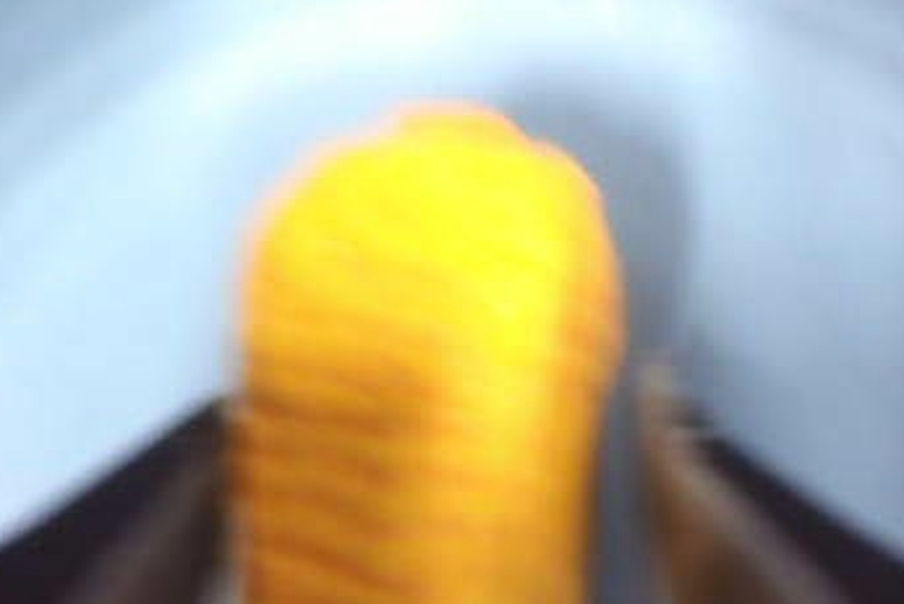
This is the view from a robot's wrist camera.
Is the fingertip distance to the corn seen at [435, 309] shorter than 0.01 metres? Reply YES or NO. NO
